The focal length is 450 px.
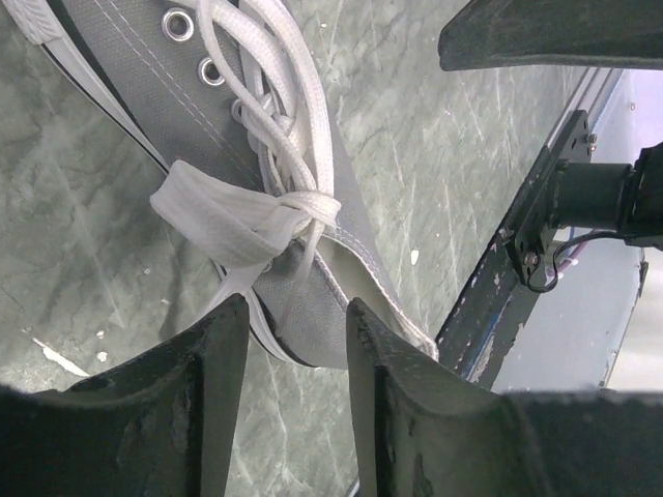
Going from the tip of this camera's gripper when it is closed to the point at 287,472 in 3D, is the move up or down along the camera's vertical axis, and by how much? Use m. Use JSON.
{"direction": "down", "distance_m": 0.106}

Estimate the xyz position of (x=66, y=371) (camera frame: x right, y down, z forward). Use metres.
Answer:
(-0.096, 0.044, 0.157)

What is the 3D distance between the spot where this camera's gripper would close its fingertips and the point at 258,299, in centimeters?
3.7

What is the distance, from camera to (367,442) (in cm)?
9.2

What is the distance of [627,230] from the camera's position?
39.5 centimetres

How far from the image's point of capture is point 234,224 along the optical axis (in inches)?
4.48

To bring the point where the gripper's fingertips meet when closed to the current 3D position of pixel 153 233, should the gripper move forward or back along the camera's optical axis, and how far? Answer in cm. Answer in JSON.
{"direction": "forward", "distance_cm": 2.4}

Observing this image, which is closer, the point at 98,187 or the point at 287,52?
the point at 287,52

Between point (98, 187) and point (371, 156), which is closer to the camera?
point (98, 187)

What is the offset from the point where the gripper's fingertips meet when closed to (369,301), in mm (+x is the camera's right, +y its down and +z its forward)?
(27, 3, 35)

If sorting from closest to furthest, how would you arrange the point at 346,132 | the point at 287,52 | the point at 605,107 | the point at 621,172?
the point at 287,52 < the point at 346,132 < the point at 621,172 < the point at 605,107

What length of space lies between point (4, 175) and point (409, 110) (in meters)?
0.22

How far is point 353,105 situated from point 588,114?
15.71 inches

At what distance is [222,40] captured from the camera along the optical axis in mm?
129

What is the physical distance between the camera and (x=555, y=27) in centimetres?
12.0

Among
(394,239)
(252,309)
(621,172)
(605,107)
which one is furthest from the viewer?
(605,107)

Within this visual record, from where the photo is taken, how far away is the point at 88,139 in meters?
0.15

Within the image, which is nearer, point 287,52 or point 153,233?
point 287,52

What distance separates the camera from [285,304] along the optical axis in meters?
0.17

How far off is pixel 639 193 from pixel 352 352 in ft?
1.22

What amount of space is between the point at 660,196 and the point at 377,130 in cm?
25.9

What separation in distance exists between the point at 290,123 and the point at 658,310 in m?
1.32

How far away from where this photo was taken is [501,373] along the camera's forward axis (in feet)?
1.43

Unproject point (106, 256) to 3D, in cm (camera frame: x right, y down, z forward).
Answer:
(-8.3, 0.3, 16.1)

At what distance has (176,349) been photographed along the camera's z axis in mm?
95

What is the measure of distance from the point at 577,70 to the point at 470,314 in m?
0.30

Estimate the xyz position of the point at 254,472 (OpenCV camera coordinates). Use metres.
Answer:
(-0.040, 0.116, 0.228)
